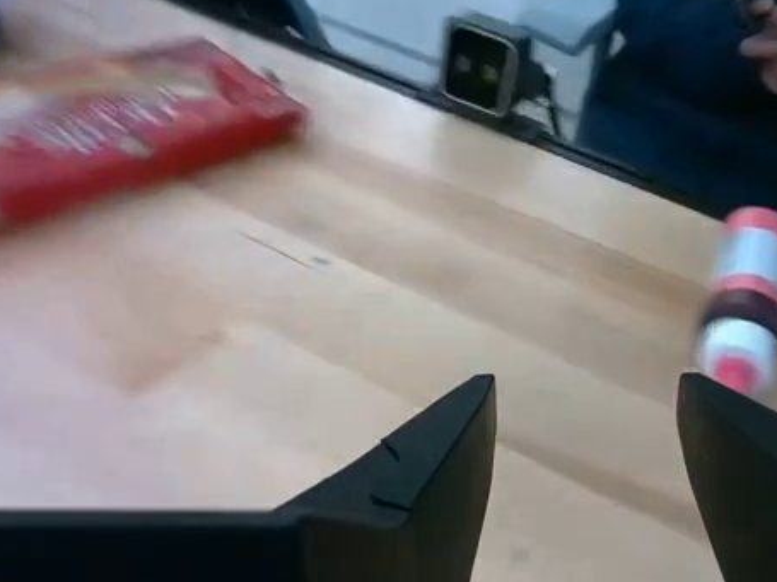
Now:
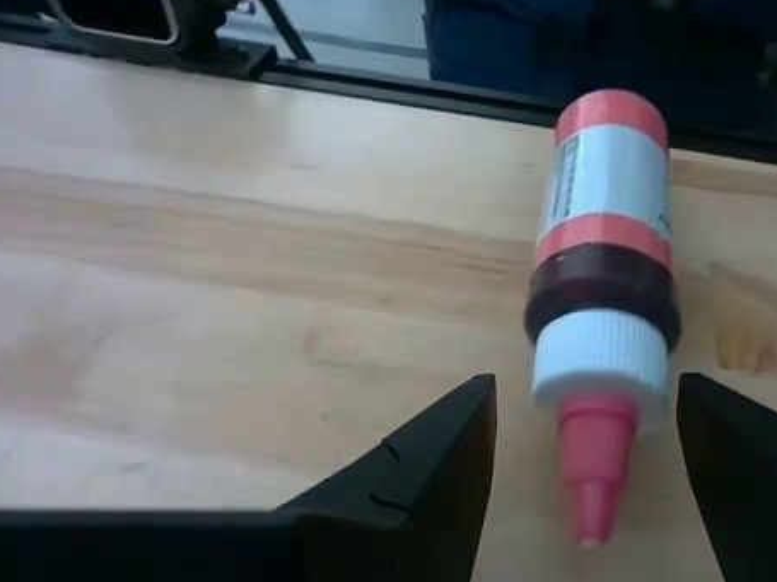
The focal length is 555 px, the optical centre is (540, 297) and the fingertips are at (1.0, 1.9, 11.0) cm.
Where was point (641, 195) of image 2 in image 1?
[776, 272]
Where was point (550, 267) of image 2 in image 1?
[721, 292]
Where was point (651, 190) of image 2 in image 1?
out of view
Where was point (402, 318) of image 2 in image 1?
[624, 306]
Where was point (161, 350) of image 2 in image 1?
[501, 289]
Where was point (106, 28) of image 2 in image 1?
[463, 97]
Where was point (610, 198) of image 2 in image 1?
[760, 268]
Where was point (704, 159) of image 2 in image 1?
out of view
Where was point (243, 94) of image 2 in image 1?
[526, 151]
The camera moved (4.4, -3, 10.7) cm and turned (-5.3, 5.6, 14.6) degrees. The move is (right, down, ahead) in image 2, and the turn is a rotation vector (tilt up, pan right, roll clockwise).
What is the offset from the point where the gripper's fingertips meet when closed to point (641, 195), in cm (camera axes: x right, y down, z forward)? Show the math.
In image 1: (776, 272)
Lens distortion: small
Without the rotation = (776, 272) rotated by (5.3, -5.6, -14.6) degrees = (698, 172)
Disparity in x = 698 - 641 = 57 px
Pixels from centre = 698 - 540 = 158 px
Depth = (focal length * move right - pixels from centre * move ahead) / disparity = (555 * 4.4 - 158 * 10.7) / 57 = (2442 - 1690.6) / 57 = 751.4 / 57 = 13.2 cm
Right of the camera = (x - centre x) * depth / focal length = (641 - 540) * 13.2 / 555 = 2.4 cm
Down from the camera = (y - centre y) * depth / focal length = (195 - 297) * 13.2 / 555 = -2.4 cm
Offset = (right, down, depth) - fingertips = (2.4, -2.4, 13.2) - (1.0, 1.9, 11.0) = (1.4, -4.3, 2.2) cm
Between the fingers? no
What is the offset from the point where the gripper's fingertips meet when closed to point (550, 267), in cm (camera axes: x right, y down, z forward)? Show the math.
In image 1: (721, 292)
Lens distortion: small
Without the rotation = (721, 292) rotated by (5.3, -5.6, -14.6) degrees = (651, 204)
Disparity in x = 651 - 550 = 101 px
Pixels from centre = 651 - 540 = 111 px
Depth = (focal length * move right - pixels from centre * move ahead) / disparity = (555 * 4.4 - 111 * 10.7) / 101 = (2442 - 1187.7) / 101 = 1254.3 / 101 = 12.4 cm
Right of the camera = (x - centre x) * depth / focal length = (550 - 540) * 12.4 / 555 = 0.2 cm
Down from the camera = (y - centre y) * depth / focal length = (267 - 297) * 12.4 / 555 = -0.7 cm
Offset = (right, down, depth) - fingertips = (0.2, -0.7, 12.4) - (1.0, 1.9, 11.0) = (-0.8, -2.6, 1.4) cm
Between the fingers? no
